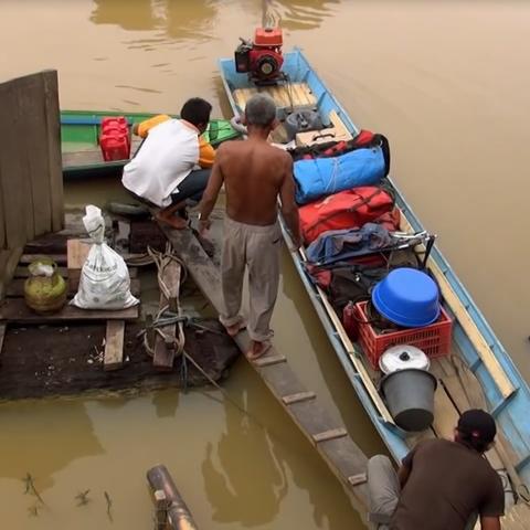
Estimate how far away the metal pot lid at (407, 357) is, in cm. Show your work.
Opposite edges: (378, 363), (429, 358)
Real size ≈ 39.1 cm
Apparent size = √((429 − 378)² + (363 − 358)²) = 51 px
Focal length ≈ 730 px
Distance = focal length × real size ÷ apparent size = 730 × 39.1 ÷ 51 = 559.7 cm
